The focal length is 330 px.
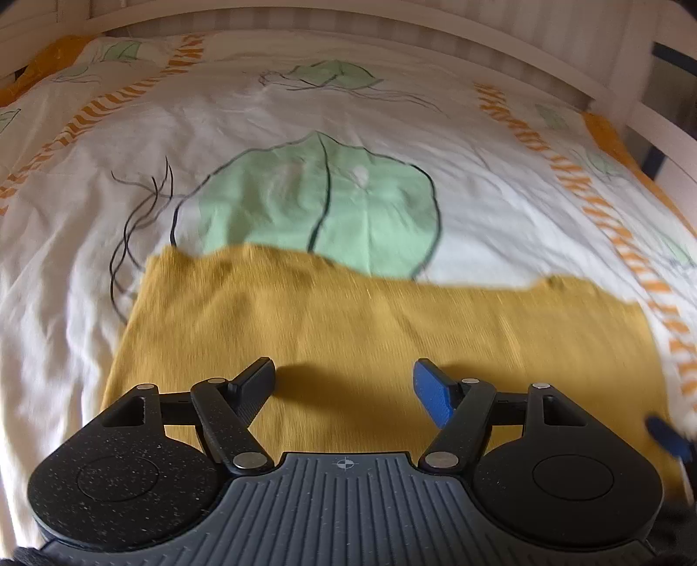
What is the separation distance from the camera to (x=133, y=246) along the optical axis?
0.687 feet

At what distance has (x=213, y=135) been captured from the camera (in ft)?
1.142

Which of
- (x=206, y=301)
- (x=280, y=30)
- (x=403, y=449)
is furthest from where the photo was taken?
(x=280, y=30)

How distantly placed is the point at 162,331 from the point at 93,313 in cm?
6.3

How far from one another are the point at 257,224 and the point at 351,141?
7.51 inches

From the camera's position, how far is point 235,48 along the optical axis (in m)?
0.644

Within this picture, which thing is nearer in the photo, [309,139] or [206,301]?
[206,301]

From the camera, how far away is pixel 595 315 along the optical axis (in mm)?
207

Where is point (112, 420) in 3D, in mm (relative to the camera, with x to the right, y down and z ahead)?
(-65, 36, 68)

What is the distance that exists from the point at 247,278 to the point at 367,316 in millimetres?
78

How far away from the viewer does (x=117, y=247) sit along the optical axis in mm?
204

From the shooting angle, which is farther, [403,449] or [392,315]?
[392,315]

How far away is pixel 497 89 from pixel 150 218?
0.952 meters

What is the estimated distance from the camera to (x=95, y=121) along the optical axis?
35.8 centimetres

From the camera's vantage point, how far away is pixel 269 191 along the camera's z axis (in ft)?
0.909

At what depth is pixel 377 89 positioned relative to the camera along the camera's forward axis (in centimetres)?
54.0

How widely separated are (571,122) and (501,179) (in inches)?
28.68

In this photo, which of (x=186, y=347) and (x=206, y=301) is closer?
(x=186, y=347)

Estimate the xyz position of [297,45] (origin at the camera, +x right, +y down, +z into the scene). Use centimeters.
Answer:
(-12.6, -64.8, 67.3)

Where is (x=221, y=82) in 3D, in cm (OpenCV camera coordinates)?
(-24.3, -40.7, 51.0)

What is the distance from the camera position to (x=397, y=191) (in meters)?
0.281

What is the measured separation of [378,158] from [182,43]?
784mm

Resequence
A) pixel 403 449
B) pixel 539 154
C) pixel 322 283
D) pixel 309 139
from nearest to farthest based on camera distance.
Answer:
pixel 403 449, pixel 322 283, pixel 309 139, pixel 539 154
